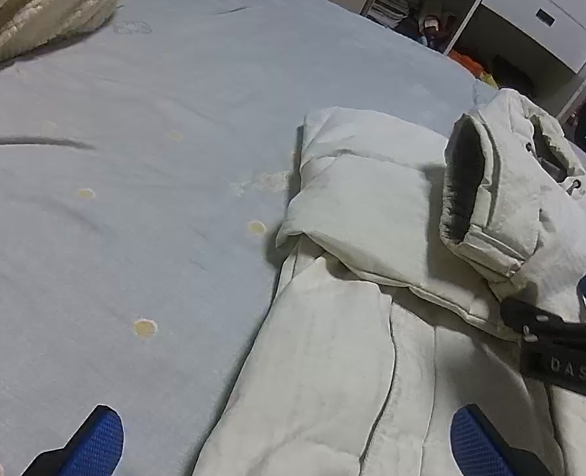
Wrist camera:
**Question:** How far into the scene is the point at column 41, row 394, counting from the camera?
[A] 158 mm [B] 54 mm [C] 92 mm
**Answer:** A

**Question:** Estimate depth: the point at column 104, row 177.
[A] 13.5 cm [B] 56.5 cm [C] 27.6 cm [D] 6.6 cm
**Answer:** C

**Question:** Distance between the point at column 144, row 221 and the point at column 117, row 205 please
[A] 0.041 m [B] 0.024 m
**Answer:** B

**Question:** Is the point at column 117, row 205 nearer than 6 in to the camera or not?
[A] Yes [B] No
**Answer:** B

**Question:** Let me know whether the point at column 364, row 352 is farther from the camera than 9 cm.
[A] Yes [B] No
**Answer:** A

